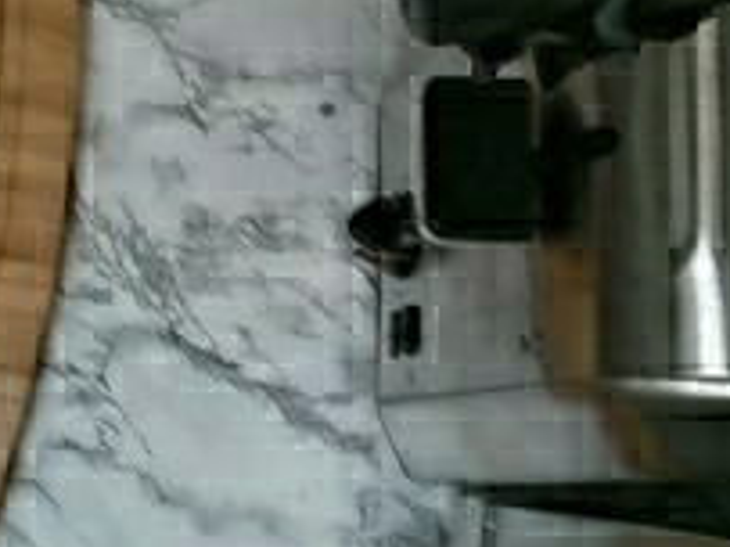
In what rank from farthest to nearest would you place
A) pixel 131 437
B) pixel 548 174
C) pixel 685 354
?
pixel 131 437 → pixel 548 174 → pixel 685 354

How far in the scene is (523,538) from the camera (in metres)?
0.32

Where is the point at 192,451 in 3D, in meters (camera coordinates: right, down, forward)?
(-0.059, 0.061, 0.379)

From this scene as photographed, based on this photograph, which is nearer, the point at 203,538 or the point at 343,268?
the point at 203,538

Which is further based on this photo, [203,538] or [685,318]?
[203,538]

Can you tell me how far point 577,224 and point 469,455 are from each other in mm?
84

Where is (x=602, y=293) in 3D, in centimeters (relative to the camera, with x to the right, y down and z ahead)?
(5.3, 0.4, 24.9)

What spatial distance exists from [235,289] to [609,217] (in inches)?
6.90

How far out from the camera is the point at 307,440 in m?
0.39

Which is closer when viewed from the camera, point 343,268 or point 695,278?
point 695,278

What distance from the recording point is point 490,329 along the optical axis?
0.29 meters

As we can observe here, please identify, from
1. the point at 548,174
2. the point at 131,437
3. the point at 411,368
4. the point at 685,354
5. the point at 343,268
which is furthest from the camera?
the point at 343,268

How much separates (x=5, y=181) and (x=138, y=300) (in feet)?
0.20

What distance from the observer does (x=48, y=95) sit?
36.4cm

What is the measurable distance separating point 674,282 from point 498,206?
0.04m

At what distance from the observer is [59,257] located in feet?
1.20

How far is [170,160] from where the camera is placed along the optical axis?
391 mm

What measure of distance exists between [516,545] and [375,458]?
83 mm

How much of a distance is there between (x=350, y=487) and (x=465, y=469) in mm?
85

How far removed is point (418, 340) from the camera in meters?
0.33

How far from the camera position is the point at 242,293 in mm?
391

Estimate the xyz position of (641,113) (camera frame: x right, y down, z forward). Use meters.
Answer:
(0.061, -0.035, 0.245)

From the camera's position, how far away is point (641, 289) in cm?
24.3
